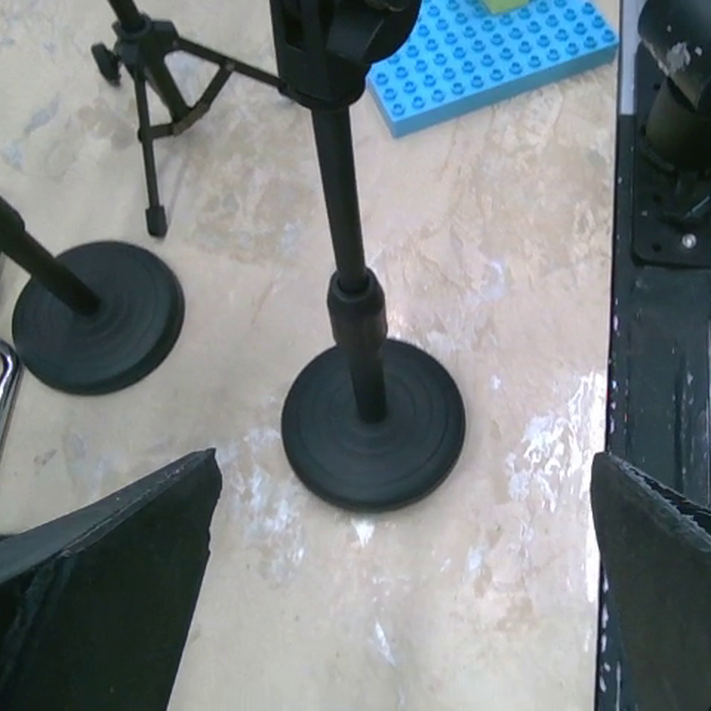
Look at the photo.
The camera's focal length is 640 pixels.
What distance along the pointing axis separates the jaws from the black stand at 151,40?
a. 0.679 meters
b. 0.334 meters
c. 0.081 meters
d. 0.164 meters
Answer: b. 0.334 meters
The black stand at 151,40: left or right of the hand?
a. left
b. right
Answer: a. left
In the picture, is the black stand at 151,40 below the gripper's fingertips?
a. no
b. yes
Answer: a. no
